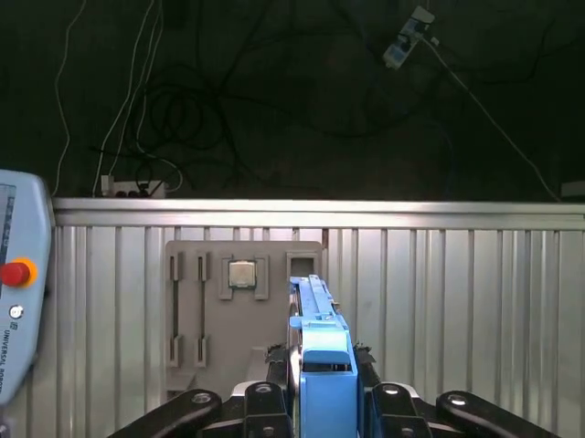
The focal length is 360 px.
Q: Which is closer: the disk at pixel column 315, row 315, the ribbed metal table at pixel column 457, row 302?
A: disk
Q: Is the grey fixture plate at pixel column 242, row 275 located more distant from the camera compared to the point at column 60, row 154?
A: Nope
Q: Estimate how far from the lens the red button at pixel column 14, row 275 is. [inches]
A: 17
